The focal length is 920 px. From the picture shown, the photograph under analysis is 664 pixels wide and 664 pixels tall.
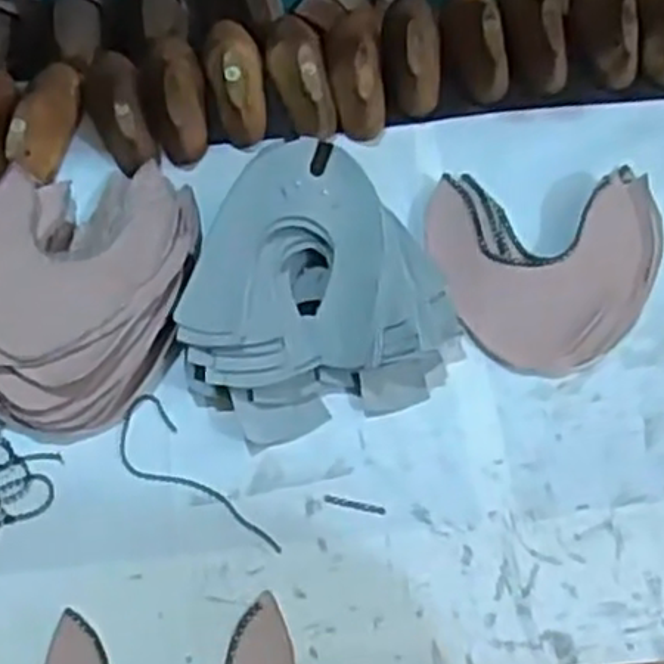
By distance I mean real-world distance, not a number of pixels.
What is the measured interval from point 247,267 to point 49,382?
0.561ft

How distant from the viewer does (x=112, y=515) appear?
0.67 metres

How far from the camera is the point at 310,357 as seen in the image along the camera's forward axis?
2.292 feet

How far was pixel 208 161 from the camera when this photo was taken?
2.688 feet

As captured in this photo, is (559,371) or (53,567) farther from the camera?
(559,371)

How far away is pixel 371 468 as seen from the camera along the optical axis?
2.245 ft

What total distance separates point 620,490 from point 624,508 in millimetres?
14

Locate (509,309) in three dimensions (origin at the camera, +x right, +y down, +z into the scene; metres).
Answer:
(0.140, -0.018, 0.737)

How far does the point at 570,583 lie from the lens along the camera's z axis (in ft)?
2.11

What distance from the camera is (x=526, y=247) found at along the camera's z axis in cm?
75.8

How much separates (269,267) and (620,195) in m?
0.30

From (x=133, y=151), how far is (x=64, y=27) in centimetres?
22.5

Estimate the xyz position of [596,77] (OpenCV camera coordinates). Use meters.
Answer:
(0.231, -0.223, 0.829)

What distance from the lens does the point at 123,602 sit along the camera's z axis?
0.64m

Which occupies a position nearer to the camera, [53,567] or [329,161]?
[53,567]

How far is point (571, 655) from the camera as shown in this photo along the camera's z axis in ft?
2.04

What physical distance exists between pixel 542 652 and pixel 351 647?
0.13 meters

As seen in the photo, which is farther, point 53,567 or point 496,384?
point 496,384

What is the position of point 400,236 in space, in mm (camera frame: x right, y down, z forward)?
(52, -73, 713)

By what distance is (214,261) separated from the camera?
709mm

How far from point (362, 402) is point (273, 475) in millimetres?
88
